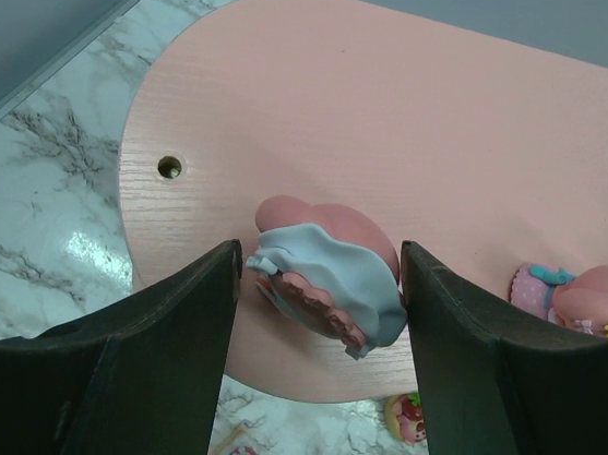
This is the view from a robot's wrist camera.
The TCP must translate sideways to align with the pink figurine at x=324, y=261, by 0.3 centimeters to the right.
